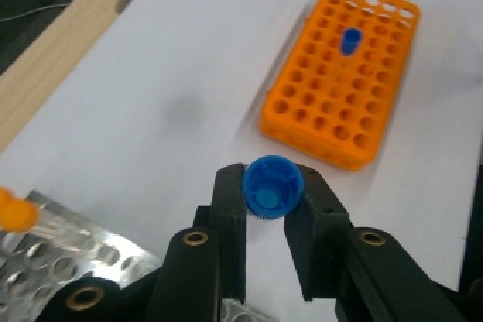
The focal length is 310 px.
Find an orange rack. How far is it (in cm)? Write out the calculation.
Location: (328, 106)
Edge pixels: (289, 55), (396, 92)
Span in pixels = √((396 - 289)² + (92 - 55)²) = 113 px
Physical span ≈ 12.5 cm
Depth = focal length · physical span / span in pixels = 310 · 12.5 / 113 = 34.3 cm
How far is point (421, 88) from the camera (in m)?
0.396
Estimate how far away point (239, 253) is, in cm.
7.9
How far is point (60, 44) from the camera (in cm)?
43.1
